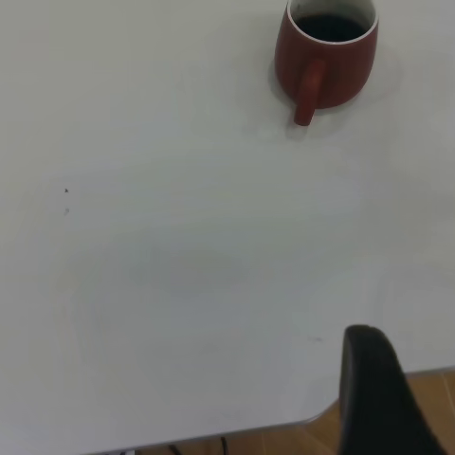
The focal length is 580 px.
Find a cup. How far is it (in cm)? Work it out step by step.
Position in the image: (320, 73)
Opposite edges: (275, 63), (373, 63)
Span in the image = 373 - 275 = 98 px
True span ≈ 9.2 cm
Depth = focal length · true span / span in the image = 580 · 9.2 / 98 = 54.4 cm
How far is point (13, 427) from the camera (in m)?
0.45
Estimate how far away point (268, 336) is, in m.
0.48
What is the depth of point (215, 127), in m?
0.57
